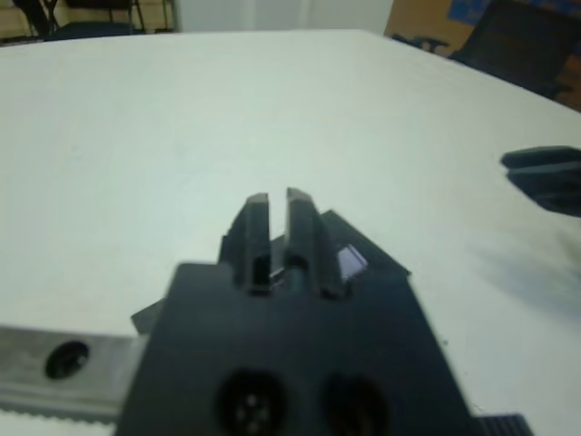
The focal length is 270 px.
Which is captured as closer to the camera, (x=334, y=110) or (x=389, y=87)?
(x=334, y=110)

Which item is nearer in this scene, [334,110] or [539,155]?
[539,155]

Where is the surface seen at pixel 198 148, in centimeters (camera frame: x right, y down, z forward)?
(-7.1, -6.4, 24.2)

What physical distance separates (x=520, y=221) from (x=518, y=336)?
0.385 ft

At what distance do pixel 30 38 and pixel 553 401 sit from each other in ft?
9.84

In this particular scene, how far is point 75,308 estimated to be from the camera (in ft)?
0.42

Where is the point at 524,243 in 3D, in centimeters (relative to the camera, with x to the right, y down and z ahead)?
(18.3, 1.8, 19.5)

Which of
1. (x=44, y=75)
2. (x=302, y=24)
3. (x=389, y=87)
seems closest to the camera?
(x=44, y=75)

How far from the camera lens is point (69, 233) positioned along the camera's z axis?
0.16m

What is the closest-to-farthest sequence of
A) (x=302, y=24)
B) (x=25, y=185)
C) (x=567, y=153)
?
(x=567, y=153)
(x=25, y=185)
(x=302, y=24)

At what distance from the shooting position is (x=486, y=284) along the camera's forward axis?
0.16 m

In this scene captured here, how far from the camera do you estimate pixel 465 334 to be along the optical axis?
0.14 meters

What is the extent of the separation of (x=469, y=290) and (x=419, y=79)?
464mm

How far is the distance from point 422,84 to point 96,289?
0.54m

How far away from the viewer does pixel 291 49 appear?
53.6cm

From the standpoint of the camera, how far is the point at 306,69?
1.475 feet

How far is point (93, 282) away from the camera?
140 millimetres

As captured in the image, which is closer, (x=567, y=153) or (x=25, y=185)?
(x=567, y=153)

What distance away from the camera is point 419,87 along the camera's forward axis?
446 millimetres

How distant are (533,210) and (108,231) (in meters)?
0.33

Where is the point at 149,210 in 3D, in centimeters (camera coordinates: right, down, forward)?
(-8.7, -0.6, 18.1)

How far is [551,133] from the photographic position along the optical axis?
0.37m

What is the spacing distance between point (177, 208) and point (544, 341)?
9.08 inches
